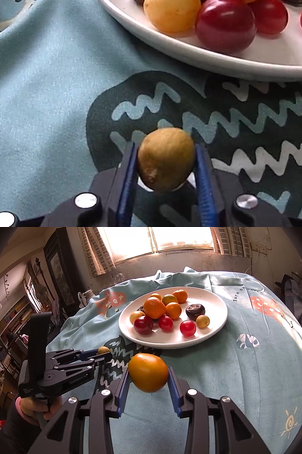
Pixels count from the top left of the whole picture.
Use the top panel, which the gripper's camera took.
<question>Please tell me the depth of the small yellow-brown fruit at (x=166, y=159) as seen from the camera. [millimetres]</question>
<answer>roughly 108 millimetres</answer>
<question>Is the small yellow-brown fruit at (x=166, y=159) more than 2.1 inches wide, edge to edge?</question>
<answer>no</answer>
